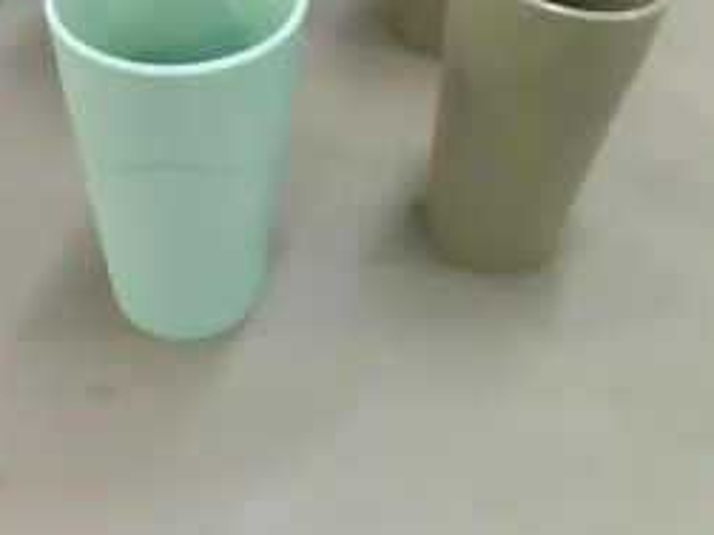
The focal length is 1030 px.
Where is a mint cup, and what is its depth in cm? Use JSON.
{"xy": [180, 120], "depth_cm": 32.6}
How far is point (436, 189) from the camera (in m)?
0.469
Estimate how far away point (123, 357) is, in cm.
43.6
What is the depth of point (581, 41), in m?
0.355
